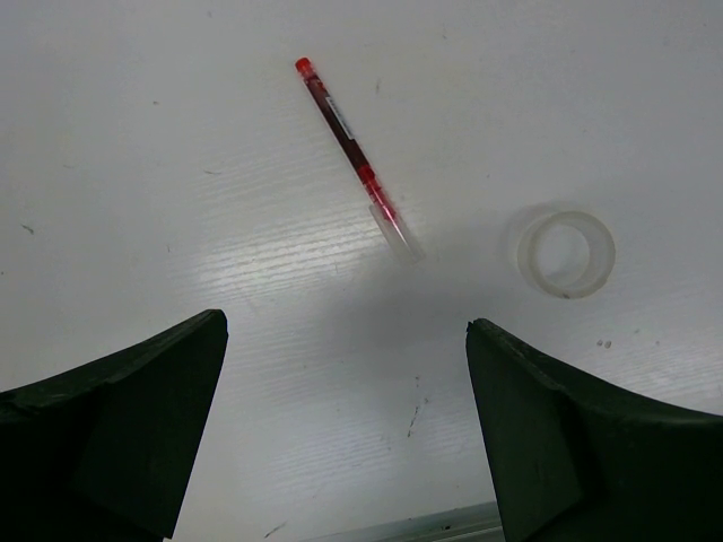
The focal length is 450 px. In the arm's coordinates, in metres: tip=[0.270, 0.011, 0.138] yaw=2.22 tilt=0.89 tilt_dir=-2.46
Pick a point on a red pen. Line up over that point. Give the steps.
Red pen: pixel (345, 141)
Spot straight below the gripper: (361, 302)
Offset right in the image: about -0.010 m
Offset up in the image: about 0.098 m
Image right, in the arm's axes = (cos(yaw), sin(yaw)) = (cos(2.22), sin(2.22)) = (-0.605, 0.797)
Image up, in the arm's axes = (-sin(yaw), cos(yaw)) = (-0.797, -0.605)
Move = offset right * image right + offset up * image up = -0.010 * (-0.605, 0.797) + 0.098 * (-0.797, -0.605) = (-0.072, -0.067) m
Goal = tip + move = (0.270, 0.011) + (-0.072, -0.067) = (0.198, -0.056) m
Distance to move = sqrt((-0.072)^2 + (-0.067)^2) = 0.098 m
Lined up already (within 0.02 m)? 0.098 >= 0.02, so no
